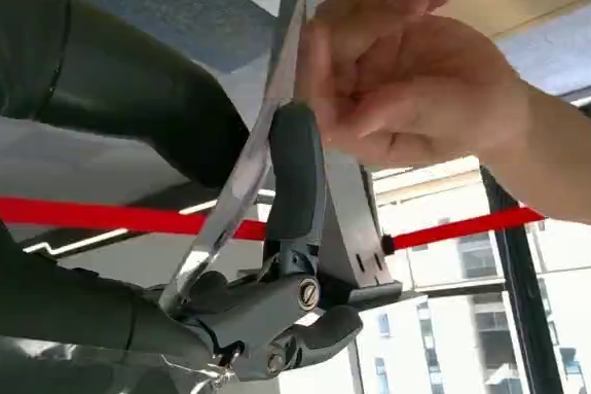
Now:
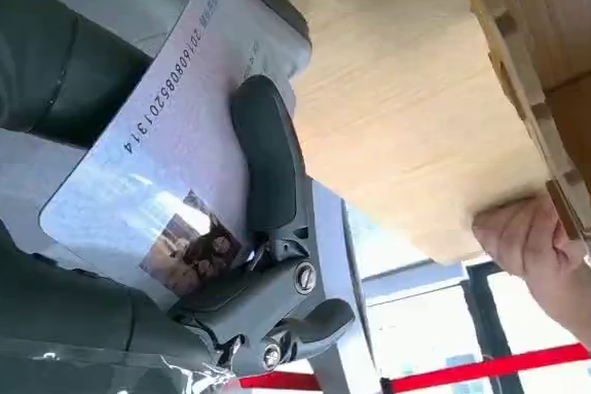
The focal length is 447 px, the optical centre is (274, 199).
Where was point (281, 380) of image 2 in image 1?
hidden
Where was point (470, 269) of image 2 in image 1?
hidden
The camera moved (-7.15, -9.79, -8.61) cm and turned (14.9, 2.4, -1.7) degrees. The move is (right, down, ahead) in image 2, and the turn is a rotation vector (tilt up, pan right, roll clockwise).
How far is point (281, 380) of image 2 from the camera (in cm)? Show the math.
In image 1: hidden, so can't triangulate
Depth ~ 109.8 cm
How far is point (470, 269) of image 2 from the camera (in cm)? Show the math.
In image 1: hidden, so can't triangulate
Depth ~ 313.9 cm
